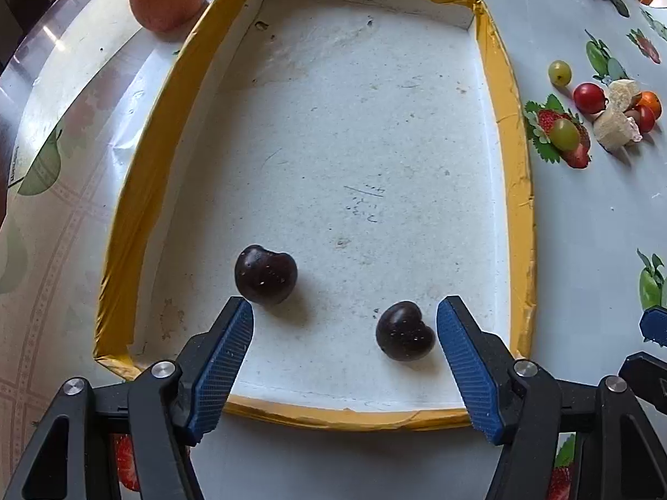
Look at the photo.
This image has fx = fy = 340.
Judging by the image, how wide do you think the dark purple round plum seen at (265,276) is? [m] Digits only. 0.03
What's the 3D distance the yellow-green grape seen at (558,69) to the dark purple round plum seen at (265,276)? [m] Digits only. 0.29
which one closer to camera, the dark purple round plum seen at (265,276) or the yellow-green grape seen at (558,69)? dark purple round plum
